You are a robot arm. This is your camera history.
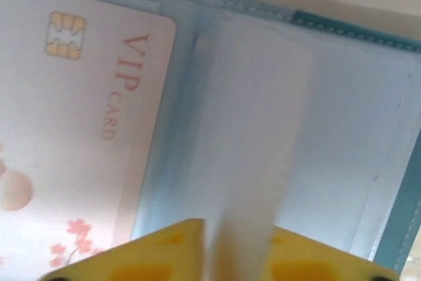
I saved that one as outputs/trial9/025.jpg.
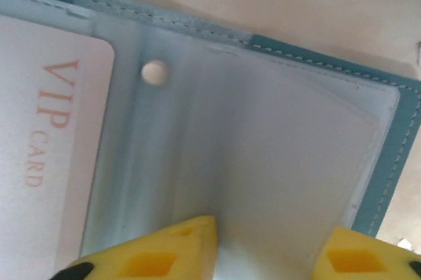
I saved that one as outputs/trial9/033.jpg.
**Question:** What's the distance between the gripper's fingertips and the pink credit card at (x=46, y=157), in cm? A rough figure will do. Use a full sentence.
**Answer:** The Euclidean distance from the gripper fingertips to the pink credit card at (x=46, y=157) is 6 centimeters.

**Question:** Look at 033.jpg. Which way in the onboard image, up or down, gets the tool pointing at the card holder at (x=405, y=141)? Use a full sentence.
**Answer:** In the camera picture, the jaws need to travel toward the card holder at (x=405, y=141) by going up.

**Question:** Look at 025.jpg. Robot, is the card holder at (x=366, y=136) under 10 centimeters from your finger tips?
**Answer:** Yes

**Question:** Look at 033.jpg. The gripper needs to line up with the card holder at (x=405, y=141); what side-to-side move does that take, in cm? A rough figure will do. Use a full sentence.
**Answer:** Laterally, the card holder at (x=405, y=141) lies away from the gripper tips by 5 centimeters right.

